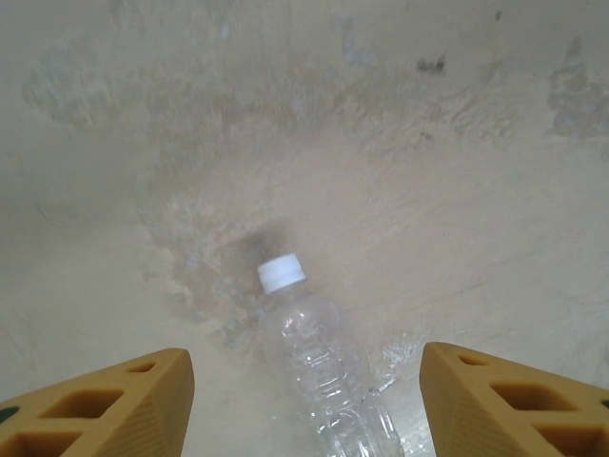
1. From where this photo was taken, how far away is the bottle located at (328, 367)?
24.7cm from the camera.
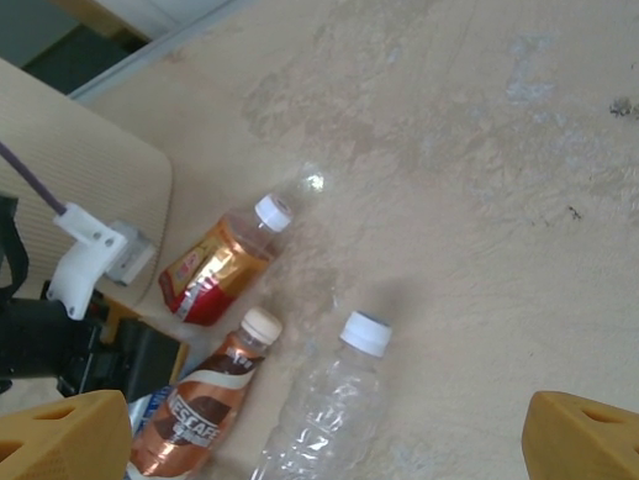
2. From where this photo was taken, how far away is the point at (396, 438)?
33.1cm from the camera.
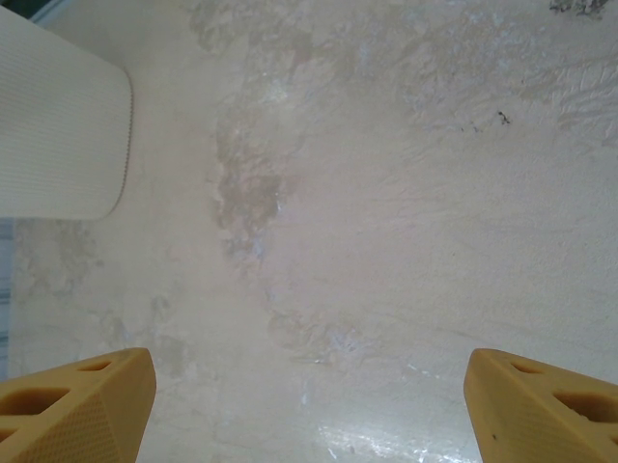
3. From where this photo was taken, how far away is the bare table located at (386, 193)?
28.0cm from the camera.
